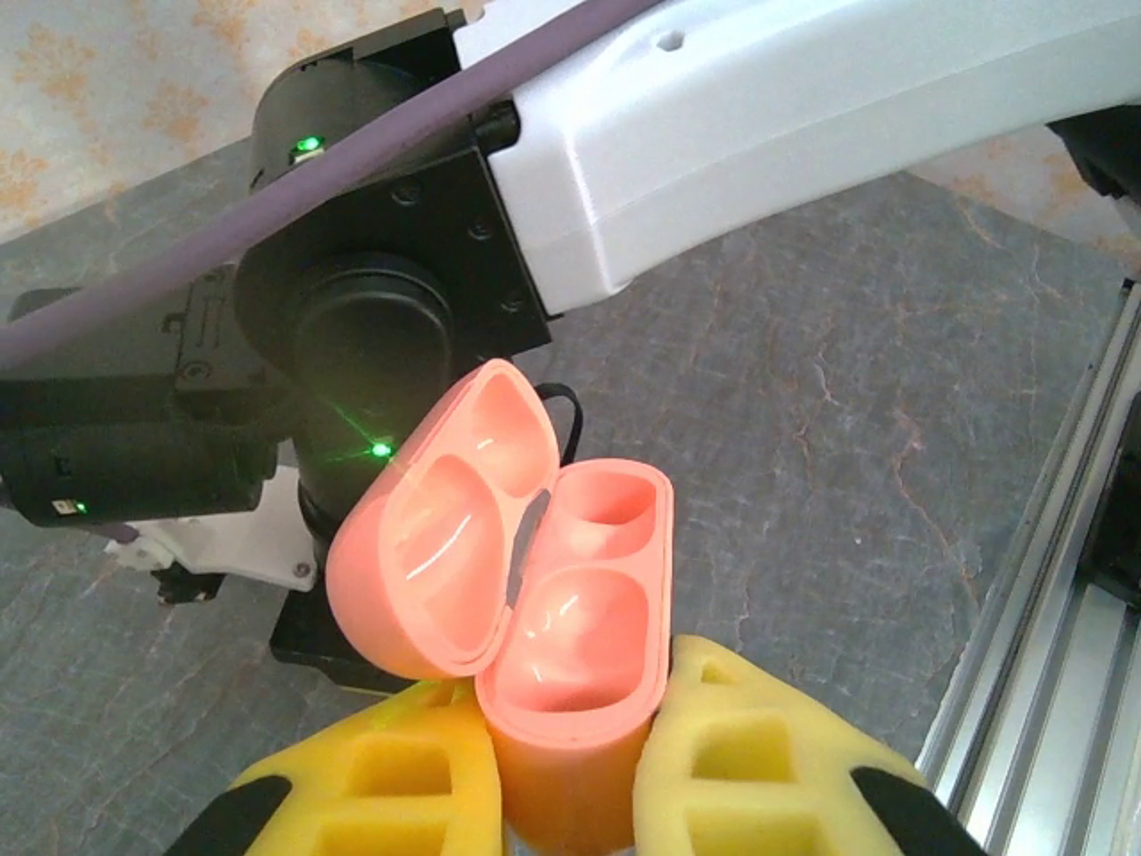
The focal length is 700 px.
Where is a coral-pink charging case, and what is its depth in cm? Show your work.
Position in the image: (421, 539)
Edge pixels: (384, 472), (665, 674)
Apparent span = √((665 - 384)² + (674 - 472)²) = 346 px
Real span ≈ 3.8 cm
Depth = focal length · real span / apparent span = 700 · 3.8 / 346 = 7.7 cm
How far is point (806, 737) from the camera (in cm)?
6.5
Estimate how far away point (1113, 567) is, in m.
0.418
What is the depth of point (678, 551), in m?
0.410
